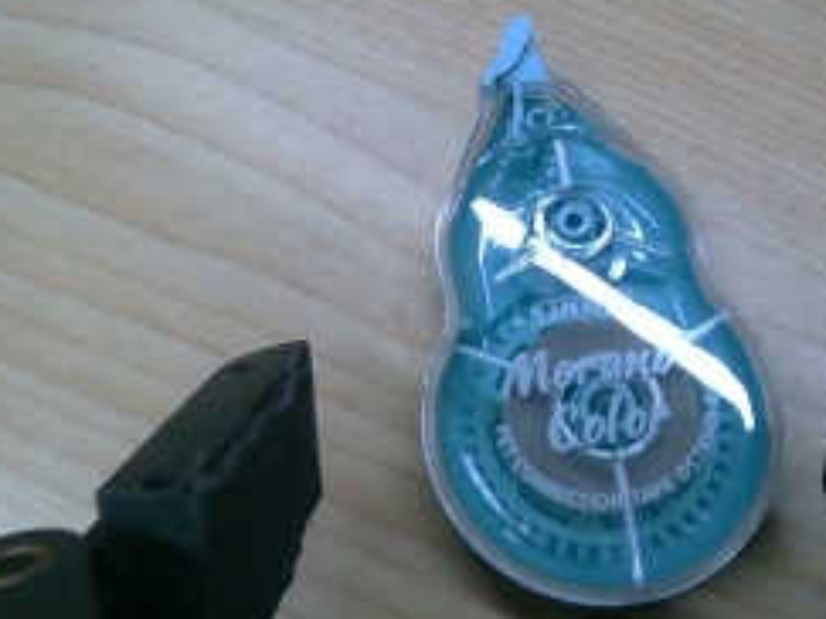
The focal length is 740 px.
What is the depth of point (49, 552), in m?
0.06
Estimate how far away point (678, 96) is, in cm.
13.7
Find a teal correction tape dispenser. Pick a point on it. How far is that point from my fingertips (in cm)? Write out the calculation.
Where the fingertips would meet: pixel (567, 372), depth ≈ 11.2 cm
Teal correction tape dispenser: pixel (603, 413), depth ≈ 10.2 cm
Ahead = object depth - fingertip depth = 10.2 - 11.2 = -1.0 cm
Right of the fingertips ≈ 0.4 cm
Down from the fingertips ≈ 0.5 cm
Distance = √(ahead² + right² + down²) = √((-1.0)² + 0.4² + 0.5²) = 1.2 cm
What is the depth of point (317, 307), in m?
0.12
